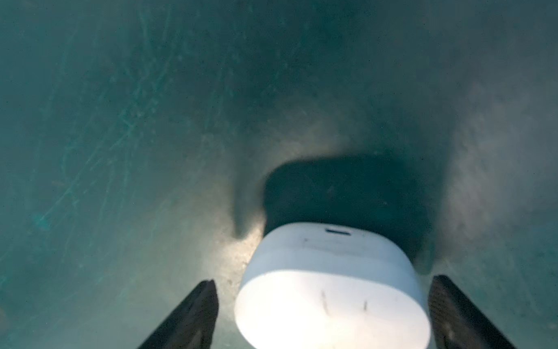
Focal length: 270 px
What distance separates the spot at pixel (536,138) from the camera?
2.7 in
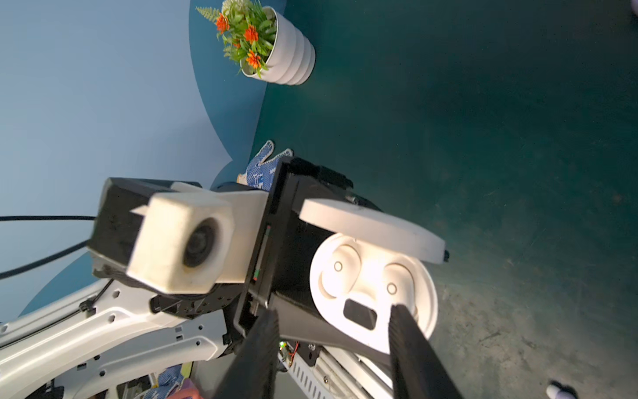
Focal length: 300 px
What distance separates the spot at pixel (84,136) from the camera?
22.5 in
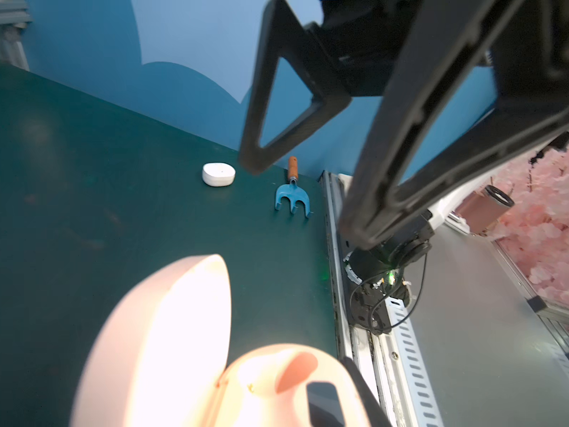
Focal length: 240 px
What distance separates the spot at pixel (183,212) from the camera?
14.6 in
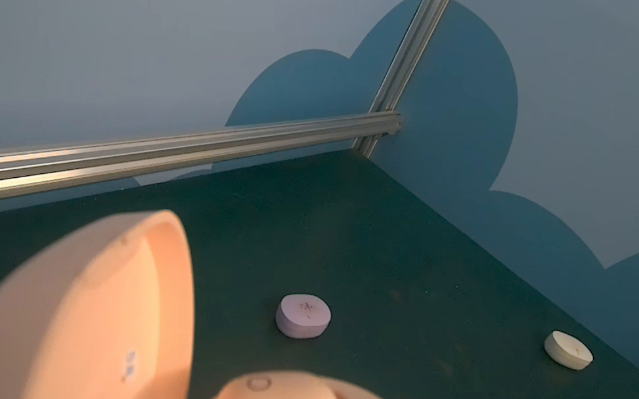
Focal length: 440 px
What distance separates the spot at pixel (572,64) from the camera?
28.9 in
